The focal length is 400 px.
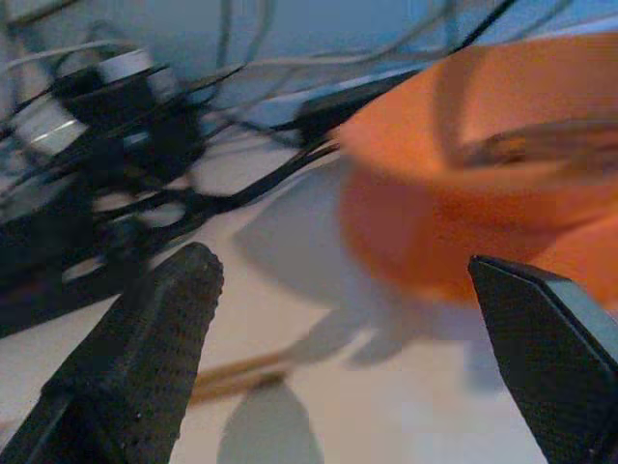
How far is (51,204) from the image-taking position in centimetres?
25.4

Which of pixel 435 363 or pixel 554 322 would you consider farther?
pixel 435 363

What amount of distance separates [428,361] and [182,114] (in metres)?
0.389

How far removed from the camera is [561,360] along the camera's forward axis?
0.223ft

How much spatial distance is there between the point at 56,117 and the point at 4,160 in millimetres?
137

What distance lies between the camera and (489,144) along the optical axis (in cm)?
25.5

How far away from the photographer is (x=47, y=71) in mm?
451

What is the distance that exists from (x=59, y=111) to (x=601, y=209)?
0.459 meters

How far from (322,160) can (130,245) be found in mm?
175

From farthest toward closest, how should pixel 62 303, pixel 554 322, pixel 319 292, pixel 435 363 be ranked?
pixel 62 303 → pixel 319 292 → pixel 435 363 → pixel 554 322

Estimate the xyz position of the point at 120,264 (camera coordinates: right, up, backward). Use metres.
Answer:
(-0.134, -0.020, -0.272)

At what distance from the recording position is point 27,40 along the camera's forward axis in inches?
20.03

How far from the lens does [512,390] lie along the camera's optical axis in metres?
0.085

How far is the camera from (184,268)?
84 mm

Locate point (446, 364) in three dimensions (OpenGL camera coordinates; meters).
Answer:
(0.054, -0.052, -0.157)

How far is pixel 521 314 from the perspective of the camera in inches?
3.16

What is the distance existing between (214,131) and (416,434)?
420mm

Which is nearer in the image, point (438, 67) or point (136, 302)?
point (136, 302)

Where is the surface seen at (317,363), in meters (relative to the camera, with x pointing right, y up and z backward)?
(0.002, -0.058, -0.177)

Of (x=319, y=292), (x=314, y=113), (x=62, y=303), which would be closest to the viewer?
(x=319, y=292)

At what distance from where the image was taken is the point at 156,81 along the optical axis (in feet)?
1.368

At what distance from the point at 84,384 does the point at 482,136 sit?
0.868 feet

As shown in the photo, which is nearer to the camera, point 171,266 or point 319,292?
point 171,266
